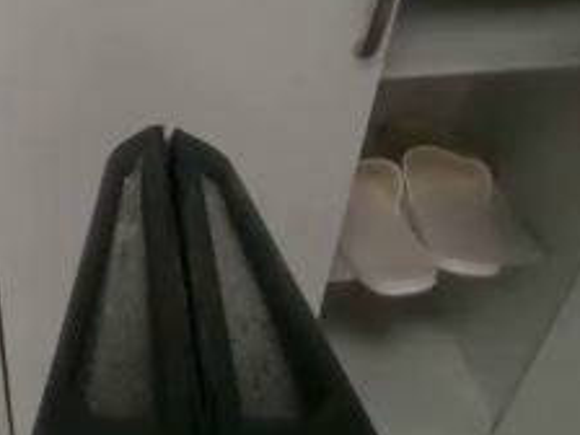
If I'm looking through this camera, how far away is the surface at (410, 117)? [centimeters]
Roughly 105.9 centimeters.
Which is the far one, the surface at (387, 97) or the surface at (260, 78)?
The surface at (387, 97).
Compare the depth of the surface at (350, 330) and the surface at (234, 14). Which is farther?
The surface at (350, 330).
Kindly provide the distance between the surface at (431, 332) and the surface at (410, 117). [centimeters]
Roughly 27.9 centimeters.
